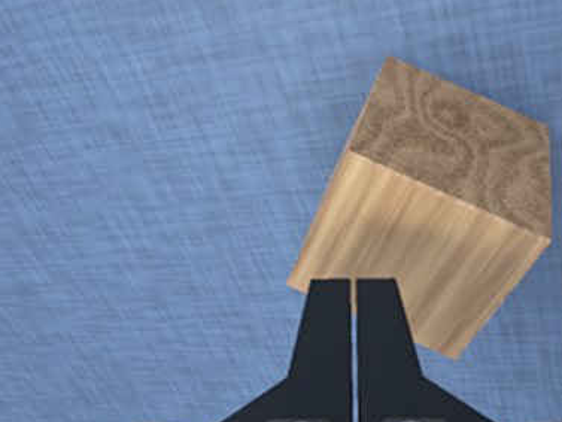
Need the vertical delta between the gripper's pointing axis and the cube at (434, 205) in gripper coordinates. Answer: Up by 1.3 centimetres.
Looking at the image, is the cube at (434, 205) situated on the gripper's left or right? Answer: Right.
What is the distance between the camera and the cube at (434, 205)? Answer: About 10.2 centimetres.
